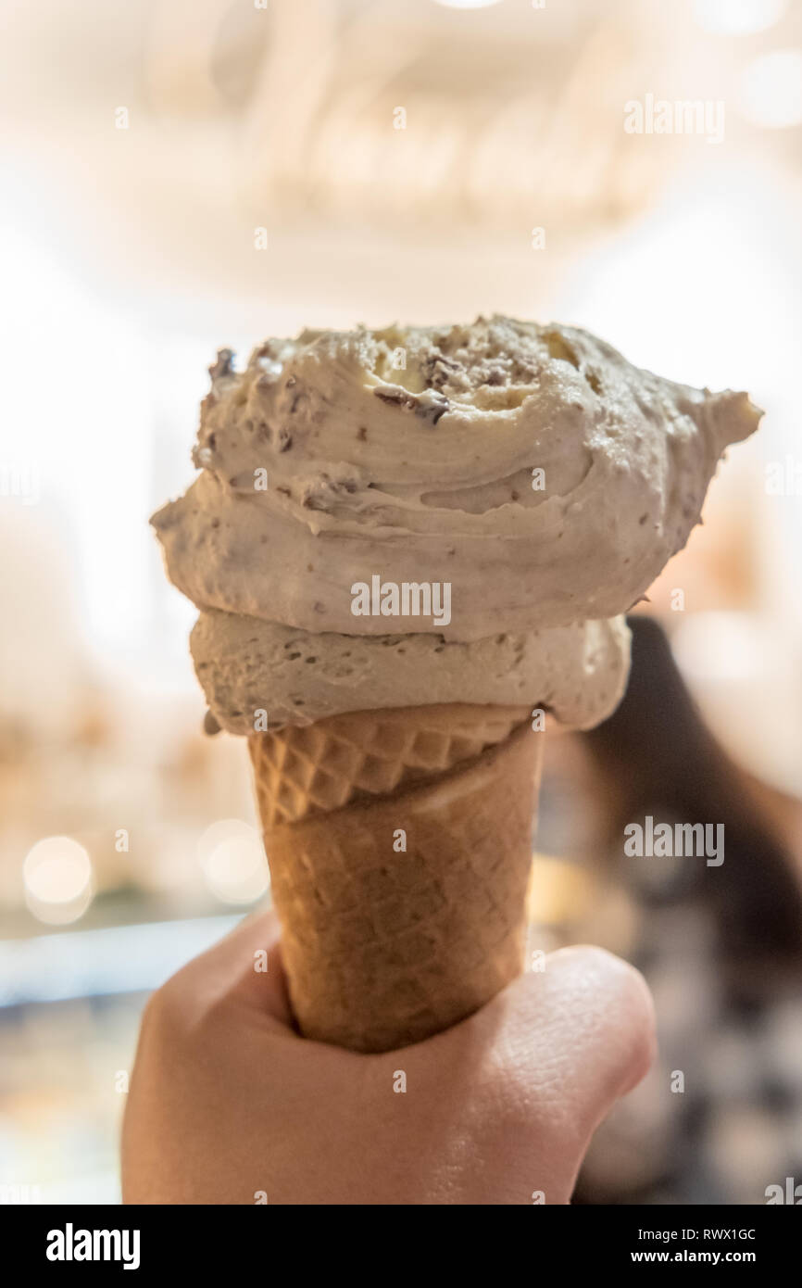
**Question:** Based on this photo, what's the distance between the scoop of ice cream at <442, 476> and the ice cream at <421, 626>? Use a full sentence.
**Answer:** The straight-line distance between the scoop of ice cream at <442, 476> and the ice cream at <421, 626> is 24 mm.

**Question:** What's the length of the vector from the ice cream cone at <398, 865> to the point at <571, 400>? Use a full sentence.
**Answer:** The distance of the ice cream cone at <398, 865> from the point at <571, 400> is about 83 mm.

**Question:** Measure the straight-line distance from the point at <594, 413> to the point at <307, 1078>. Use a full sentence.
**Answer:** The distance of the point at <594, 413> from the point at <307, 1078> is about 118 mm.

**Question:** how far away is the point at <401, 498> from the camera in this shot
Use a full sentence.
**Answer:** The photo places the point at <401, 498> at a depth of 199 mm.

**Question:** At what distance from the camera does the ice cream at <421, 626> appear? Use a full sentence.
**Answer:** The ice cream at <421, 626> lies at roughly 204 mm from the camera.

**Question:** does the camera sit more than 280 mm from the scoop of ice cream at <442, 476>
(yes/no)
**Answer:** no

